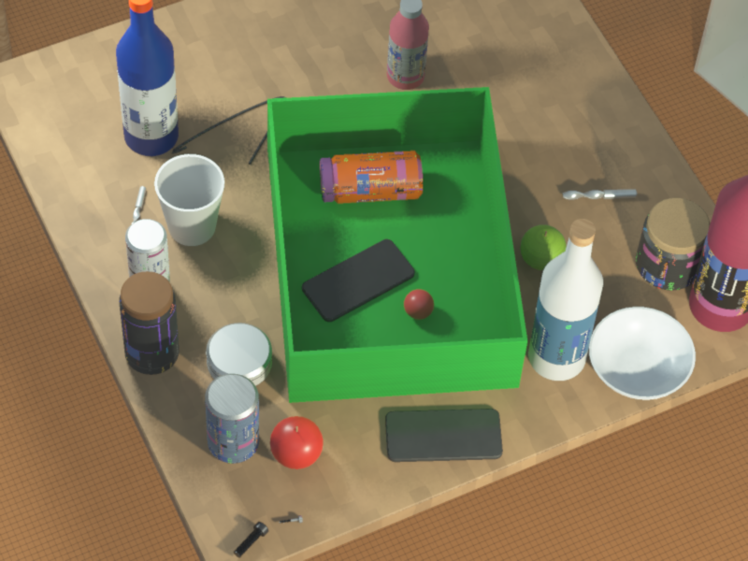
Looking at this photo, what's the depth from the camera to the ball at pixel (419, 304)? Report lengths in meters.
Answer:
~3.00 m
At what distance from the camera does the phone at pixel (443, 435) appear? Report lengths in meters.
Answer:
~2.93 m
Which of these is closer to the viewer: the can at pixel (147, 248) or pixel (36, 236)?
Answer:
The can at pixel (147, 248)
